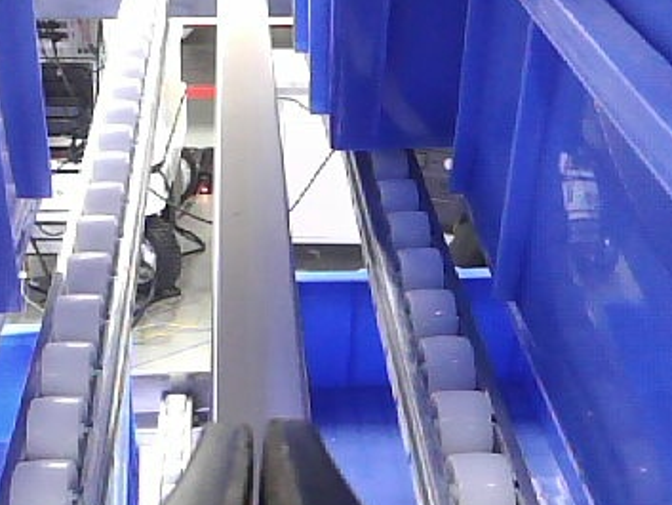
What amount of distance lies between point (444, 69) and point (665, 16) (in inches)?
9.77

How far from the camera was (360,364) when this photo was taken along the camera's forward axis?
114.8 centimetres

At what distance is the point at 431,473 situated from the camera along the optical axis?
0.381 m

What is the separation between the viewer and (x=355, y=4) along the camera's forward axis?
50.9cm

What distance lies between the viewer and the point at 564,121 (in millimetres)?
364

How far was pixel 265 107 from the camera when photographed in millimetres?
582

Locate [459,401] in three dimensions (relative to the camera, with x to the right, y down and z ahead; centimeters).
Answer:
(5.2, 6.3, 40.6)

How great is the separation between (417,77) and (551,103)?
0.170 metres

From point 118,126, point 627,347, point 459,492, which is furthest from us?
point 118,126

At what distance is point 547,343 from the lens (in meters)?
0.398

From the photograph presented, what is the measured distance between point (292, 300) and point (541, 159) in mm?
120

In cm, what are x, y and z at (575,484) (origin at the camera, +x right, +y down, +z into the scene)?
(9.6, 9.4, 39.2)

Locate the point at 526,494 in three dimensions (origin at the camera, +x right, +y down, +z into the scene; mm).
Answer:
(73, 94, 372)

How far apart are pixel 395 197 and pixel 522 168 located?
15.3 centimetres

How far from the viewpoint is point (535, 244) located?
1.331 ft

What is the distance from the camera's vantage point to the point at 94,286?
1.532ft

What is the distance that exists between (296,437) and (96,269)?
1.257 ft

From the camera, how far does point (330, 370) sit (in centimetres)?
115.8

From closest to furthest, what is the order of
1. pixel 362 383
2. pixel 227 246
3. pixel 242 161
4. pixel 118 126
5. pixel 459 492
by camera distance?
pixel 459 492 < pixel 227 246 < pixel 242 161 < pixel 118 126 < pixel 362 383

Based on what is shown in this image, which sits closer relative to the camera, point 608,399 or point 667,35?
point 667,35

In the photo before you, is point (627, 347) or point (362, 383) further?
point (362, 383)

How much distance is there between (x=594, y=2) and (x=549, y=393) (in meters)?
0.158
